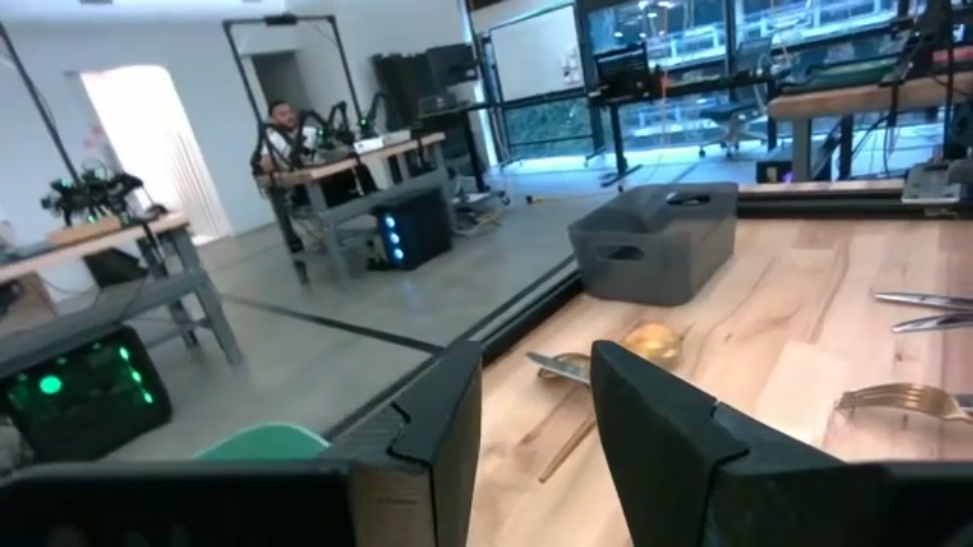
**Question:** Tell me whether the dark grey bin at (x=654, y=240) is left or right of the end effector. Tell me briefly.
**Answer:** Should be right.

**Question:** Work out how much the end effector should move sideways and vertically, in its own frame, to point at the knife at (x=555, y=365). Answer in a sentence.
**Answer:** The in-plane displacement from the gripper axis to the knife at (x=555, y=365) amounts to 0.043 m right and 0.154 m down.

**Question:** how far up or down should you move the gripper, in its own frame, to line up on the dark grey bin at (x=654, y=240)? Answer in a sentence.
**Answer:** The up/down move of the end effector in its own frame that lines it up with the dark grey bin at (x=654, y=240) is 0.083 m down.

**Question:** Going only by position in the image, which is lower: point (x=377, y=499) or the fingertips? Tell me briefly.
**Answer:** Point (x=377, y=499) is lower in the image.

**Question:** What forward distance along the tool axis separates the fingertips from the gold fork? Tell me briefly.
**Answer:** 0.158 m ahead.

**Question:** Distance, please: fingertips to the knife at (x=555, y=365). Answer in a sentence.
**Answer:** That's about 0.311 m.

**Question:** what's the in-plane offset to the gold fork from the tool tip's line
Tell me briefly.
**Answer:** 0.256 m right and 0.116 m down, then it's aligned.

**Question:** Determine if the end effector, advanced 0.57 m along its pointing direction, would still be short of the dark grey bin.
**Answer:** No

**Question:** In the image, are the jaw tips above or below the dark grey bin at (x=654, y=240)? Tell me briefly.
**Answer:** The jaw tips appear below the dark grey bin at (x=654, y=240) in the image.

